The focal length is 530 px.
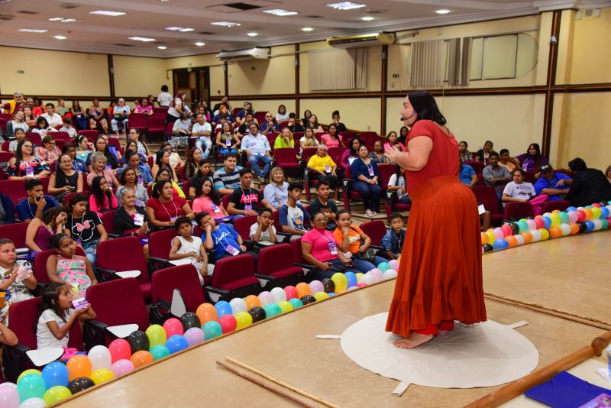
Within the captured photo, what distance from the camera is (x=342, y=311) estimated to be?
3.43 metres

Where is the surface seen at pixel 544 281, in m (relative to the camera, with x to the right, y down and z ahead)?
(1.79, 0.58, 3.99)

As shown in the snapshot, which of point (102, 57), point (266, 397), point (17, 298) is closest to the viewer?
point (266, 397)

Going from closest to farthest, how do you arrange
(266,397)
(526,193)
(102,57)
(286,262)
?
(266,397) < (286,262) < (526,193) < (102,57)

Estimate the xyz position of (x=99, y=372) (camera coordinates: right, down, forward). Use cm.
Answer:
(-105, 86, 272)

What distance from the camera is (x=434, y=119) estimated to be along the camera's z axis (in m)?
2.74

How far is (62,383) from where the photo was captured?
267cm

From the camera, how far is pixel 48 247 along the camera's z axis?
4285 mm

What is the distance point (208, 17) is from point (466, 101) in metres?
5.32

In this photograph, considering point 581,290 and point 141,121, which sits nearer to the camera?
point 581,290

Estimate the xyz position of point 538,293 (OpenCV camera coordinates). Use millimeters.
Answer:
(1616, 624, 3707)

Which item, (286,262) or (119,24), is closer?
(286,262)

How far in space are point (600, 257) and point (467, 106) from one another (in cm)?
620

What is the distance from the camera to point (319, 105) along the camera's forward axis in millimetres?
13312

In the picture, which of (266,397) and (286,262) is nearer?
(266,397)

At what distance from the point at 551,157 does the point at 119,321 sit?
823 cm

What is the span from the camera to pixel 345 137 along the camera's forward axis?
35.6 feet

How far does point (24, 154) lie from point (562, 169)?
8364mm

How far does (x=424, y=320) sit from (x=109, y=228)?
348 centimetres

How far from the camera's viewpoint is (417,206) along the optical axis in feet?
8.91

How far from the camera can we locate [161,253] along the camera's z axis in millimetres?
4496

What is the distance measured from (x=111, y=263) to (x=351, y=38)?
874 centimetres

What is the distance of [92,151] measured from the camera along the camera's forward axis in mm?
7336
